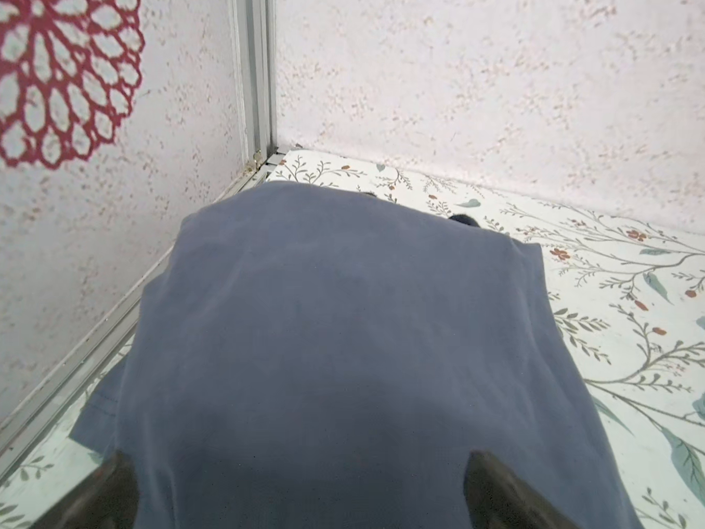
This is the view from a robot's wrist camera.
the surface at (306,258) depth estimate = 183 mm
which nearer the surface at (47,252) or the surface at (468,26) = The surface at (47,252)
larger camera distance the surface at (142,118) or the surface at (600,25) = The surface at (600,25)
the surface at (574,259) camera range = 324 mm
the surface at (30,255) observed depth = 218 mm
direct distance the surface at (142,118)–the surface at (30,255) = 137 mm
